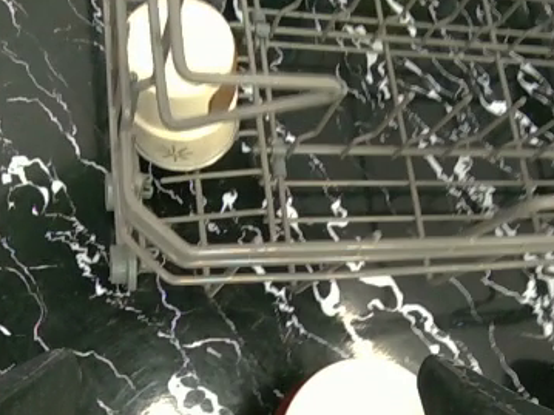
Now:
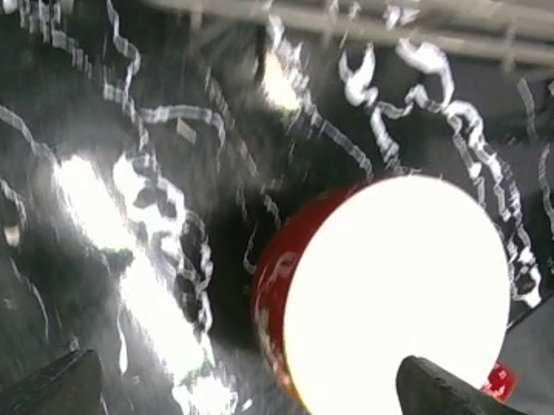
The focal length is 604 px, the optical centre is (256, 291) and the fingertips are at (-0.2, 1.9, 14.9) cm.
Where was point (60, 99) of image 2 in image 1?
[132, 344]
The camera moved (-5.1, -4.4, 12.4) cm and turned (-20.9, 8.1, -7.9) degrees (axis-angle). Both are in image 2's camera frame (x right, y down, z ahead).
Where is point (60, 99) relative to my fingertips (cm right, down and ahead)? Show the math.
In image 1: (132, 344)
Lens distortion: small, but there's too little parallax to triangulate reliably
Estimated depth ≈ 25.7 cm
Right of the camera = (x − centre x) × depth / focal length = (60 − 256) × 25.7 / 604 = -8.3 cm
Down from the camera = (y − centre y) × depth / focal length = (99 − 291) × 25.7 / 604 = -8.2 cm
From the fingertips = (right, down, depth) − fingertips = (-8.3, -8.2, 25.7) − (-0.2, 1.9, 14.9) = (-8.1, -10.1, 10.8) cm
Between the fingers? no
